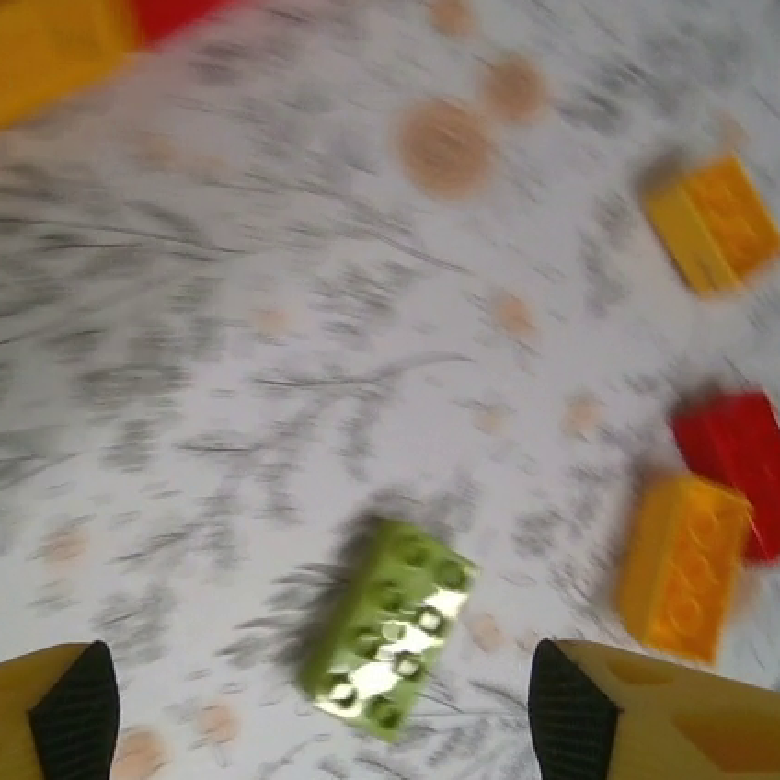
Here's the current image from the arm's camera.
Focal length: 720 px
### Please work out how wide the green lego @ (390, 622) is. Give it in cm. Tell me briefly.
Around 3.6 cm, I'd say.

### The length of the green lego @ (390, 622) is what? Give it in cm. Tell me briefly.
Best guess, 6.3 cm.

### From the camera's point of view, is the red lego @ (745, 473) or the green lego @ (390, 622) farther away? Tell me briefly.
The red lego is more distant.

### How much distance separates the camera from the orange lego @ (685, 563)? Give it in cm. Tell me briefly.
About 25.8 cm.

